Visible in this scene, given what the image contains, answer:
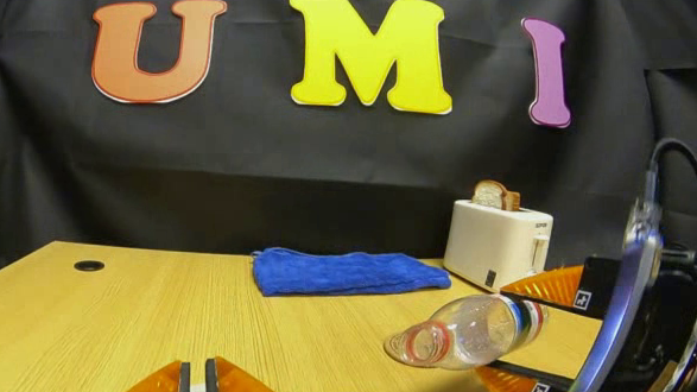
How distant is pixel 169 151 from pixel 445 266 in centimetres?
61.6

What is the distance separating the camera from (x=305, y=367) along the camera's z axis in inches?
13.26

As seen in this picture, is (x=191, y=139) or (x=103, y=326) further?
(x=191, y=139)

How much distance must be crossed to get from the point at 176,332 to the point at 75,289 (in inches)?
7.30

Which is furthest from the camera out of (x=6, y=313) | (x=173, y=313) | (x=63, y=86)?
(x=63, y=86)

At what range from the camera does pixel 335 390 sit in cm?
30.4

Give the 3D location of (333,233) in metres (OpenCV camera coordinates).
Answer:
(-0.029, 0.084, 0.758)

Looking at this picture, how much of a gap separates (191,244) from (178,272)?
0.157 metres

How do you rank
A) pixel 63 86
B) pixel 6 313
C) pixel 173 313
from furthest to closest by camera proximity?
1. pixel 63 86
2. pixel 173 313
3. pixel 6 313

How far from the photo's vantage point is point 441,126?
2.579 feet

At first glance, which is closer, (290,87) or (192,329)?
(192,329)

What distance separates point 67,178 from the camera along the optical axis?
2.072ft

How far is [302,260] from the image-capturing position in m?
0.656

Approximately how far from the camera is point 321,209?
0.745 m

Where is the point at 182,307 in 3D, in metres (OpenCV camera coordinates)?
(-0.203, 0.163, 0.428)

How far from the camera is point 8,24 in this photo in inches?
21.58

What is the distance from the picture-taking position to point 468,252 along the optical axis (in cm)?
69.5

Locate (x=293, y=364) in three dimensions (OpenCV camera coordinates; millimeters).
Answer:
(-42, 187, 340)

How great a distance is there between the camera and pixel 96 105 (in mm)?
640

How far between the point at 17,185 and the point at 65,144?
176mm

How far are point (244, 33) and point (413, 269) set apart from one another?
2.028ft

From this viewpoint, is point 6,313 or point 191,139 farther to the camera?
point 191,139

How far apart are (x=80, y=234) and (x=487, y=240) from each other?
81.8 centimetres
